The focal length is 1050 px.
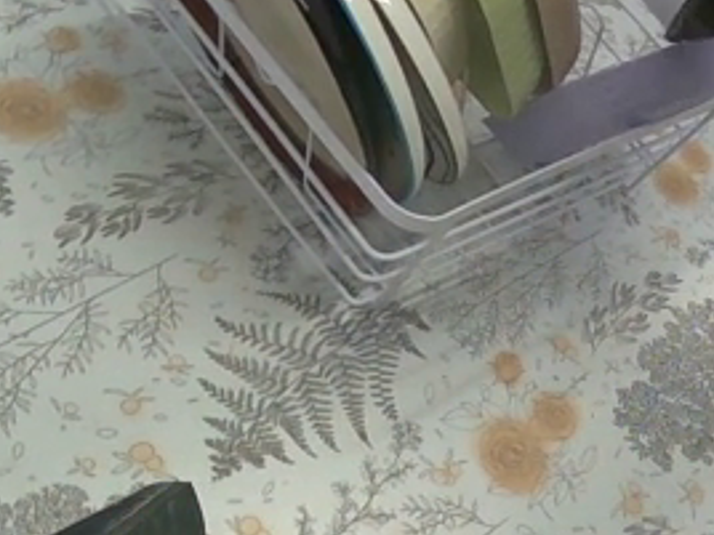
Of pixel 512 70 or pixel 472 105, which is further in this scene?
pixel 472 105

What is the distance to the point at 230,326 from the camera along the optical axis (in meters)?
0.550

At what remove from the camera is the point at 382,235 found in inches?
22.56

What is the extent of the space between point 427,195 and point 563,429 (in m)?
0.153

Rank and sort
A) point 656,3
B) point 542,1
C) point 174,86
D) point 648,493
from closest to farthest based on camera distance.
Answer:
1. point 542,1
2. point 648,493
3. point 174,86
4. point 656,3

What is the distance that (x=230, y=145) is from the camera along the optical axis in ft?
2.015

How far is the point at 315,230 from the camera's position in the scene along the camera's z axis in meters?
0.601

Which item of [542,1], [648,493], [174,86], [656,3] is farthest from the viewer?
[656,3]

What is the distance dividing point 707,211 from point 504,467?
0.289 m

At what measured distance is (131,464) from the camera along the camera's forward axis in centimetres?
49.1

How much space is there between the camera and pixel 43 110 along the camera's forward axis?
58.7 centimetres

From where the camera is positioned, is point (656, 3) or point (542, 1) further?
point (656, 3)

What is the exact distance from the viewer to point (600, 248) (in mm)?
676

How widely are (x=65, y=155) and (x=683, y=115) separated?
13.58 inches

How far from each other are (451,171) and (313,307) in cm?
10.9

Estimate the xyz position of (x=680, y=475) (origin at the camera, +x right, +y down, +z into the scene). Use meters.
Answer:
(0.192, 0.123, 0.594)

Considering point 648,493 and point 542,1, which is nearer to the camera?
point 542,1

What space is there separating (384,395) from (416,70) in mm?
173

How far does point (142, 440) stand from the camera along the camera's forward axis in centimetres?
49.9

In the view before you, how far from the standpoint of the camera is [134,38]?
63.6 centimetres

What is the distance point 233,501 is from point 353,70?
20.5 cm

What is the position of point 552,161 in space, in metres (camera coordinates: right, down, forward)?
(0.101, -0.054, 0.536)

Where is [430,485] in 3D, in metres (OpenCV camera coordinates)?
(0.038, 0.113, 0.536)
